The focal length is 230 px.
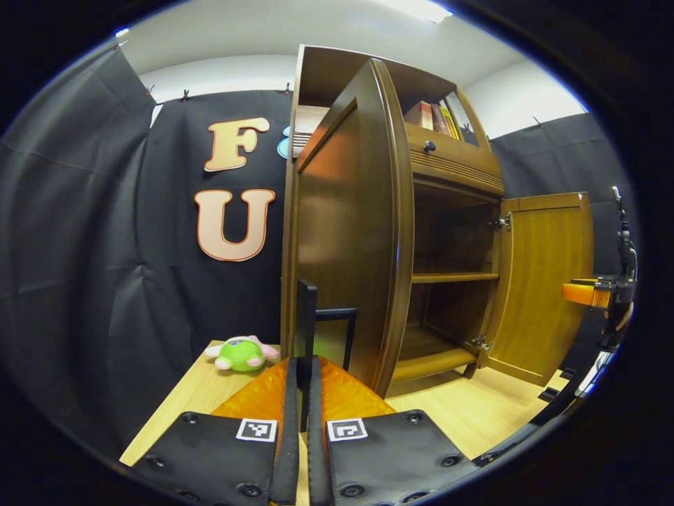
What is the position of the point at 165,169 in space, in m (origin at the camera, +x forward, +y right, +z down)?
(0.701, -0.725, -0.424)

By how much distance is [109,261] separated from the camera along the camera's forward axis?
462 mm

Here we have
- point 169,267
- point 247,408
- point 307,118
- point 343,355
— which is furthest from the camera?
point 169,267

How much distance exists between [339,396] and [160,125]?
1.28m

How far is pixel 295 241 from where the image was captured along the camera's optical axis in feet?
1.19

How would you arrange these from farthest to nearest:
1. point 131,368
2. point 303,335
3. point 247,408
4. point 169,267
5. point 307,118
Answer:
point 169,267, point 131,368, point 307,118, point 303,335, point 247,408

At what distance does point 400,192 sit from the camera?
0.394 ft

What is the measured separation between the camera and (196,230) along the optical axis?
0.78 meters

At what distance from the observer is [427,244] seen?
0.81 metres

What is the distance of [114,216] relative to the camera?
0.48 m

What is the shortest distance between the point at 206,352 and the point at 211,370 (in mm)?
72

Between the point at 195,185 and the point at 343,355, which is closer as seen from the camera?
the point at 343,355

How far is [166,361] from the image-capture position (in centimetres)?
64.9

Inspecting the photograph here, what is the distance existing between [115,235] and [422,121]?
116.0 centimetres

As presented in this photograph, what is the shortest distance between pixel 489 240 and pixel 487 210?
9.7cm

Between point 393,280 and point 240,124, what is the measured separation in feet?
3.51

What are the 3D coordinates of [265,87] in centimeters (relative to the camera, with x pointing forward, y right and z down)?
(86.2, -33.8, -103.5)

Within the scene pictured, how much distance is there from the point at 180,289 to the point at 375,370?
95.6cm

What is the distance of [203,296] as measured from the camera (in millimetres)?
815

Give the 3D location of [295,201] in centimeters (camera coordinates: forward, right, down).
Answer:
(36.8, -6.9, -10.0)

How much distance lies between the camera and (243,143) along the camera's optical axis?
0.81 m

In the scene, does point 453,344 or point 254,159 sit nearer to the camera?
point 453,344

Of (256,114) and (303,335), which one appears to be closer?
(303,335)
